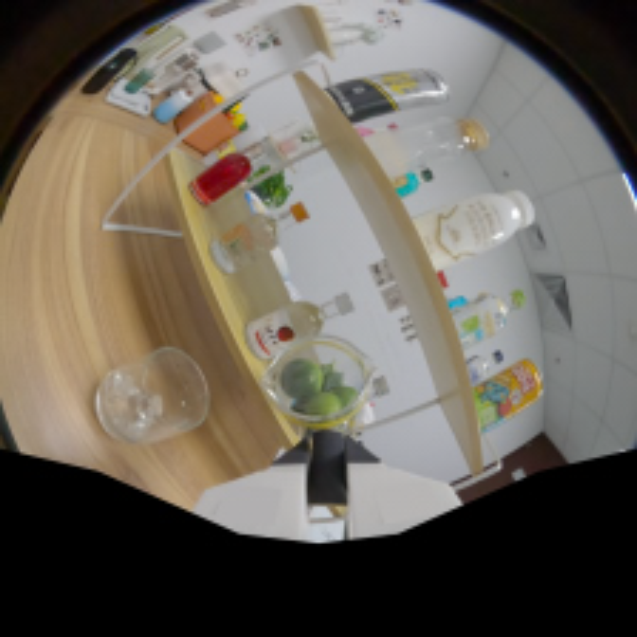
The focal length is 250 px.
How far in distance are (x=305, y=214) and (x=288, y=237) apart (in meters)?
1.938

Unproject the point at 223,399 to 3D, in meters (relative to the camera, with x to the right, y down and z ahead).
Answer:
(-0.156, 0.130, 0.372)

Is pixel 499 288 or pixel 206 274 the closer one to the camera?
pixel 206 274

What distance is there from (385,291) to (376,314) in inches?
7.88

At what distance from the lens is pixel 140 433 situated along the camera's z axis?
0.136 m

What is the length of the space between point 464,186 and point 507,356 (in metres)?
1.626

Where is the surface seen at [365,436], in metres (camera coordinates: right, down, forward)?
(0.456, 1.137, 2.215)

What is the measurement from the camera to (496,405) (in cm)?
18.8

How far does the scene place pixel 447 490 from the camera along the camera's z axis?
0.062 m

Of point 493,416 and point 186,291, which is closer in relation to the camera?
point 493,416

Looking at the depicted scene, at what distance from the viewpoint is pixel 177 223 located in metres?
0.418

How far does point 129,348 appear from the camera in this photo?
0.239m

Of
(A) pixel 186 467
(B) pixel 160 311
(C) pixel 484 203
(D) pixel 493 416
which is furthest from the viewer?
(B) pixel 160 311

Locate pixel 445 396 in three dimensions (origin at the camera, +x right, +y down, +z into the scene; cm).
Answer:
(16.5, 10.0, 28.5)

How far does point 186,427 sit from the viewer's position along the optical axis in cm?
14.2

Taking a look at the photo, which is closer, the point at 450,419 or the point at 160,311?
the point at 450,419

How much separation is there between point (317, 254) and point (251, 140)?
1447mm

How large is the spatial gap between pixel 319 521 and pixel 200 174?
1.394 ft

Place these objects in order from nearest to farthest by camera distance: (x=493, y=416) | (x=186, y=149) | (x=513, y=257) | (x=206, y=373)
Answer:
(x=493, y=416), (x=206, y=373), (x=186, y=149), (x=513, y=257)

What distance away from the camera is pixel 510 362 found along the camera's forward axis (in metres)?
1.843

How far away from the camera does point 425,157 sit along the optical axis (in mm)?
176

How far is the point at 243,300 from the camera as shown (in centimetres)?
24.7

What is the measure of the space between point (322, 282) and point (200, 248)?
1863 millimetres
